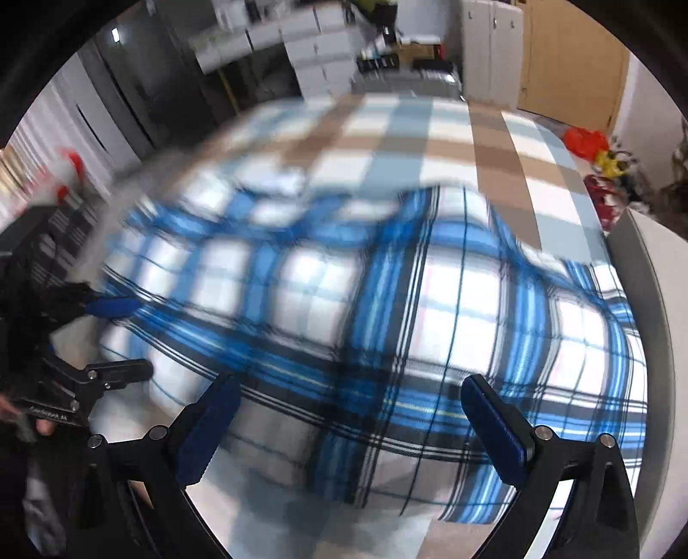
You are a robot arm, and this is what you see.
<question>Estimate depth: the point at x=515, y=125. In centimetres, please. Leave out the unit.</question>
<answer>32.2</answer>
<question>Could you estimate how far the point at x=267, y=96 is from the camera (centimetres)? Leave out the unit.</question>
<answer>122.6</answer>
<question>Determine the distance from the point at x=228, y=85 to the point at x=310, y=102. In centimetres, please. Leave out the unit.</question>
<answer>143.3</answer>
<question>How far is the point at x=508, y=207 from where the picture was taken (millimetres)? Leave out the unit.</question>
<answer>236</answer>
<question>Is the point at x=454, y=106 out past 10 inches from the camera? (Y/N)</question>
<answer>Y</answer>
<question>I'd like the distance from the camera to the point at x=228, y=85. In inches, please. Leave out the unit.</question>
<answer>46.3</answer>
